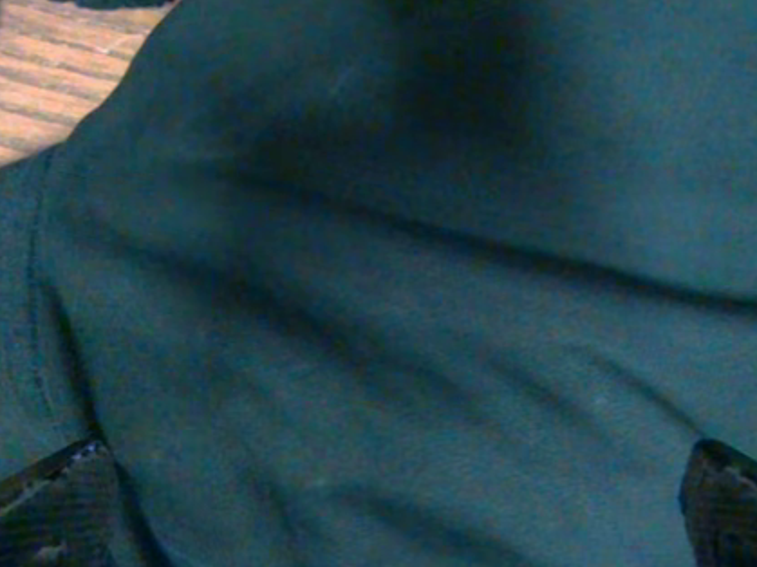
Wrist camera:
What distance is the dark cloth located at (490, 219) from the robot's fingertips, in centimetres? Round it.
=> That's about 14 cm.
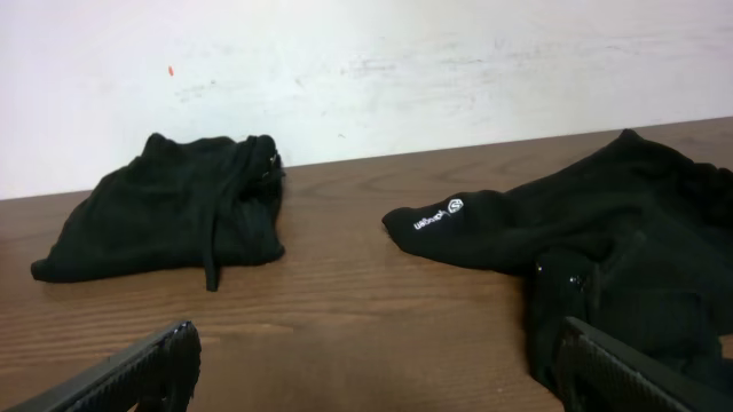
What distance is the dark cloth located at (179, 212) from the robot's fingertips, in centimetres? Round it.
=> That's about 38 cm.
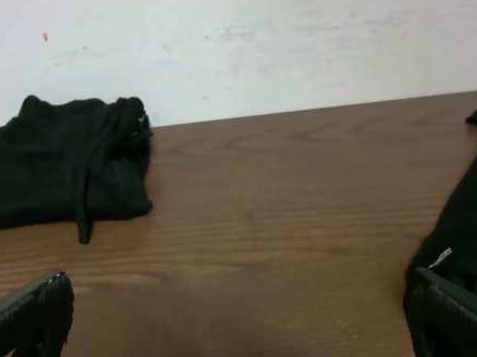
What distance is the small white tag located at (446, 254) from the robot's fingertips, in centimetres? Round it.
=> That's about 30 cm.
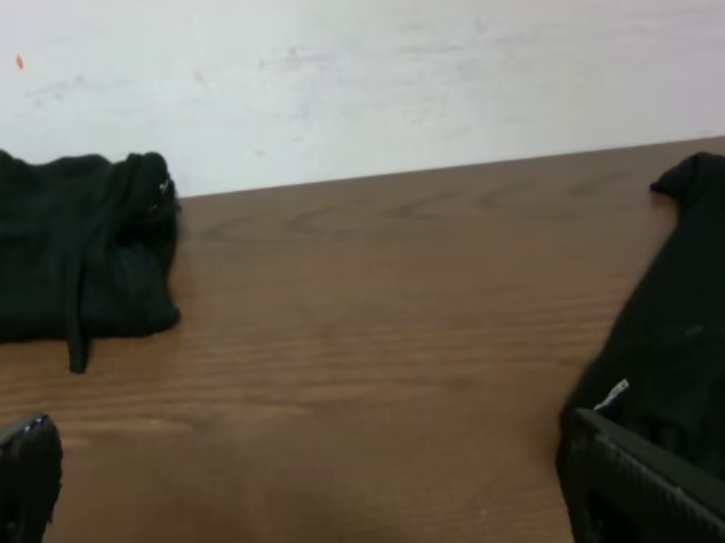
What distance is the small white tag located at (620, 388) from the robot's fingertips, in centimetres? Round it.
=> That's about 30 cm.
